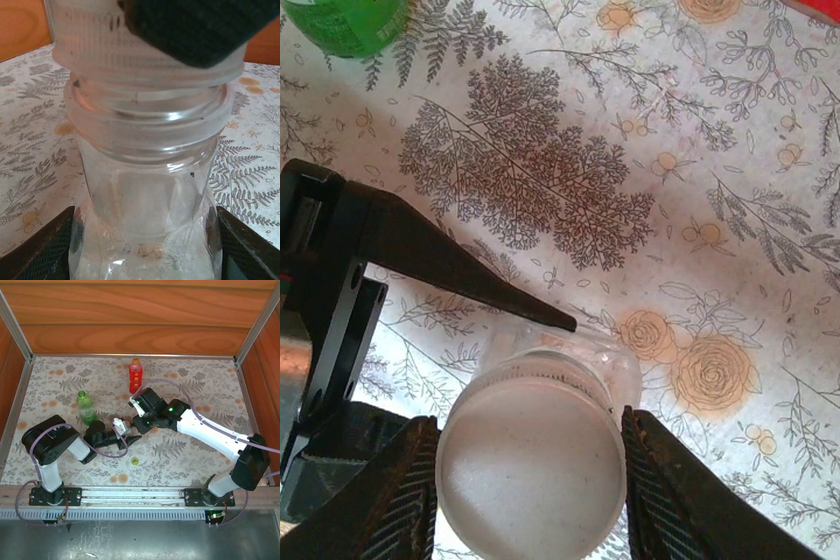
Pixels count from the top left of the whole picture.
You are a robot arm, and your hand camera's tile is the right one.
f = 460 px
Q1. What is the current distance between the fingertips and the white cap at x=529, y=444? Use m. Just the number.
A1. 0.011

